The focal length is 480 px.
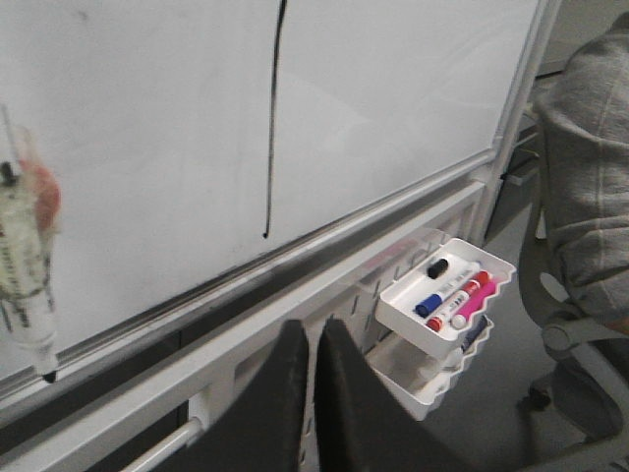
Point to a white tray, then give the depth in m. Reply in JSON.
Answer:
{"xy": [448, 295], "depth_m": 0.540}

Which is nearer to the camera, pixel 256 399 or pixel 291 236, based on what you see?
pixel 256 399

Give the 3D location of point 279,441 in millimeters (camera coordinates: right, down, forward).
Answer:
(-5, 31, 67)

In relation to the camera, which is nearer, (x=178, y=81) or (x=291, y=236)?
(x=178, y=81)

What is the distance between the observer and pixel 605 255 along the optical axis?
24.79 inches

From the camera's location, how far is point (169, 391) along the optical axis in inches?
10.25

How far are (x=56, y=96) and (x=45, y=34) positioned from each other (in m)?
0.019

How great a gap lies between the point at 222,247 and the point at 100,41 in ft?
0.393

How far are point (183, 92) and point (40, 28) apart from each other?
0.192ft

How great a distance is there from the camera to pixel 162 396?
0.844ft

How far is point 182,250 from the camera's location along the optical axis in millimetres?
232

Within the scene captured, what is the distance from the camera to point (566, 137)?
65.7 cm

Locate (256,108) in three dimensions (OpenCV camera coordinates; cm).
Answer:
(-2.9, -5.2, 23.6)

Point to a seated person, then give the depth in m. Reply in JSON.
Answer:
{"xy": [590, 176], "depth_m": 0.641}

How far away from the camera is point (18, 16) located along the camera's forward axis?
14.3cm

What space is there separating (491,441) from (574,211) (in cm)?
79.1

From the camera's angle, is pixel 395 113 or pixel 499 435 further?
pixel 499 435

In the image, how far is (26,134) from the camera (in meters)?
0.157

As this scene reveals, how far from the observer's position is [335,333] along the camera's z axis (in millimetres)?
103
